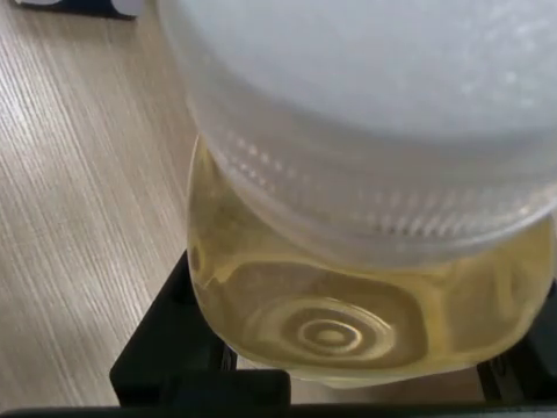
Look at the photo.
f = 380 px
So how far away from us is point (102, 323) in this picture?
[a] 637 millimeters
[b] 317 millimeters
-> b
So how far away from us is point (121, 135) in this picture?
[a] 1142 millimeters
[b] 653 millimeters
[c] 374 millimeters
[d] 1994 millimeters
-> c
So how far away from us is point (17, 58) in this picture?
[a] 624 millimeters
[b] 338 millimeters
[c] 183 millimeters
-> b
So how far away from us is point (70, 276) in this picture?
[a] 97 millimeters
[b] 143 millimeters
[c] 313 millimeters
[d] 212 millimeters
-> c
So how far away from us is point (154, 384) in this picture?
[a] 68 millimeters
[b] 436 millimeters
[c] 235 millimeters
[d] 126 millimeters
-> a
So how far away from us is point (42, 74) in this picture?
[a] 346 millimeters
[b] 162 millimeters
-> a
